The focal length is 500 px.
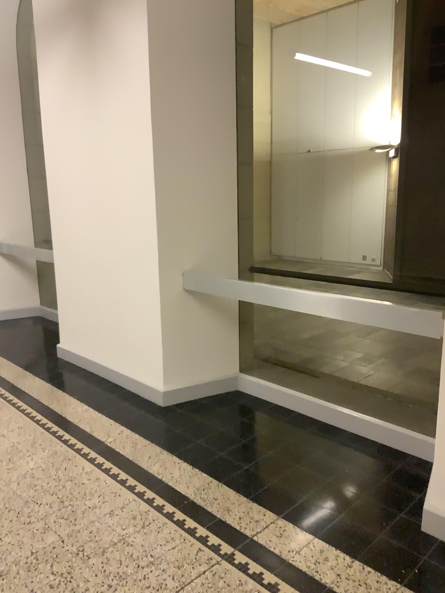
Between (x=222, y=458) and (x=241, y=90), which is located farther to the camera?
(x=241, y=90)

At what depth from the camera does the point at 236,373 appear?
3.87 metres

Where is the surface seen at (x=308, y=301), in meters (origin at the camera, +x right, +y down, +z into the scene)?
(0.48, 0.06, 2.72)

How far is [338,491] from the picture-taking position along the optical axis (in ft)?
8.19

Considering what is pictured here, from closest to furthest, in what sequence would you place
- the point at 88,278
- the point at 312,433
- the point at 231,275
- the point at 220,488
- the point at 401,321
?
the point at 401,321 < the point at 220,488 < the point at 312,433 < the point at 231,275 < the point at 88,278

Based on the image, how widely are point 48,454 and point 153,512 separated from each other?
882mm

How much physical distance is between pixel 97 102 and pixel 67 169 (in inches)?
28.3

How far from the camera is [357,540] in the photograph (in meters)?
2.15

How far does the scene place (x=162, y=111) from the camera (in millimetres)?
3227

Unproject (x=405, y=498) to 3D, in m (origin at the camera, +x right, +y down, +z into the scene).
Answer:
(0.90, 1.02, 2.43)

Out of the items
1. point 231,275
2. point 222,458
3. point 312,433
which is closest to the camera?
point 222,458

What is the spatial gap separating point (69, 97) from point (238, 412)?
2741 millimetres

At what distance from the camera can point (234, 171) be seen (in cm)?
352

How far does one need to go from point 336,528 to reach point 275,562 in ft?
1.17

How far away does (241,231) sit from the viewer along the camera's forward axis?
11.8ft

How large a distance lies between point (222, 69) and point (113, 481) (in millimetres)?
2688

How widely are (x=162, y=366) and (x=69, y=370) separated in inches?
48.5

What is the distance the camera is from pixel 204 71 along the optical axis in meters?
3.32

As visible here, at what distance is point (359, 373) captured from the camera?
4.09m

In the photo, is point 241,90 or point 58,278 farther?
point 58,278

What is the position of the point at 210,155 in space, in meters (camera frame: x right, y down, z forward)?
(-0.07, -0.94, 3.45)

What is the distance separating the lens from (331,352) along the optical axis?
4.61 metres

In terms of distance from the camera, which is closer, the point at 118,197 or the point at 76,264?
the point at 118,197
